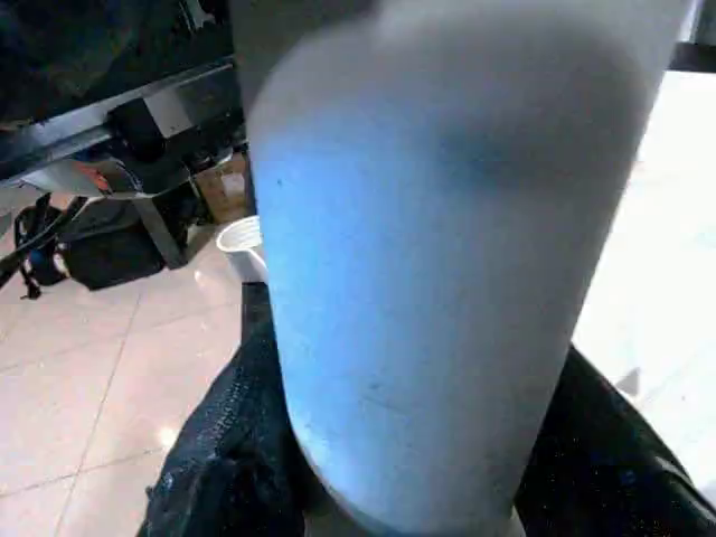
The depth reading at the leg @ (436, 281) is 4.8 centimeters.
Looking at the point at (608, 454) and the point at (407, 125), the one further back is the point at (608, 454).
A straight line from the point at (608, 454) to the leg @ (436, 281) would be 4.1 centimeters long.
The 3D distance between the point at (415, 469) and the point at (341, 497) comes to 1.6 centimeters.
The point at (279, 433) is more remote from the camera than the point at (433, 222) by 2.5 centimeters.
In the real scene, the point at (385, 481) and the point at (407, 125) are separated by 5.2 centimeters, point to point.
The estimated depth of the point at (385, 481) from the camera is 6.6 centimeters.
